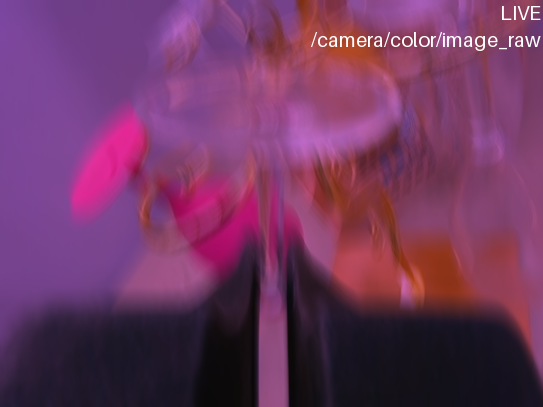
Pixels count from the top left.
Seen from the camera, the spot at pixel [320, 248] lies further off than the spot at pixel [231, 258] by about 0.235 metres.
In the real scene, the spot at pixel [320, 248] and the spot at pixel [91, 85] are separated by 0.569 metres, point to point.
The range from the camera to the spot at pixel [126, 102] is 0.724 metres.
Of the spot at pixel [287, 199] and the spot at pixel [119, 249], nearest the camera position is the spot at pixel [287, 199].
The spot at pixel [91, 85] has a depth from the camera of 0.672 metres.
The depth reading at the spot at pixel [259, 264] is 0.114 metres.
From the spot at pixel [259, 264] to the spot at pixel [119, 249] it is 0.729 metres.
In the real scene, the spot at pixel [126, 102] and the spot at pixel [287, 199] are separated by 0.431 metres, point to point.
